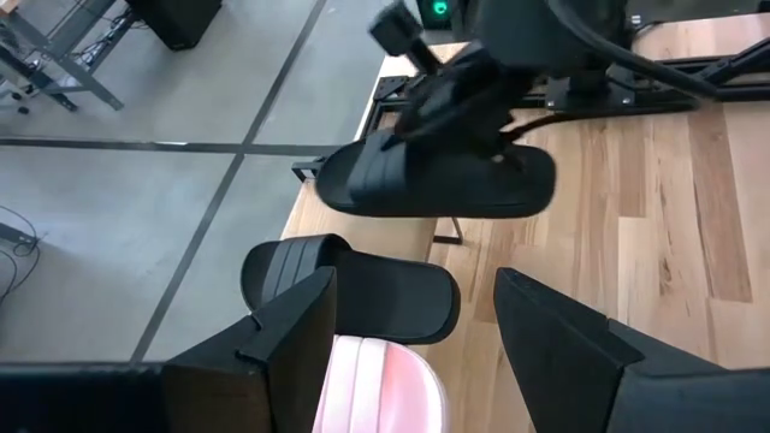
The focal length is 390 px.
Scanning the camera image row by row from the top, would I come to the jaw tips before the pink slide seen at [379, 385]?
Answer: yes
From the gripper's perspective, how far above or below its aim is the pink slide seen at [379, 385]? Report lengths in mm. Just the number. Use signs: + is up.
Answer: -186
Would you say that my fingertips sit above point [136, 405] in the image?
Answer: yes
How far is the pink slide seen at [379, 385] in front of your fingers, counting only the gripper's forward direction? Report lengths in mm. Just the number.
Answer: 162
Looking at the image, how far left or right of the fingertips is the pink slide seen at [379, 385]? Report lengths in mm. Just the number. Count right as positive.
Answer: -17
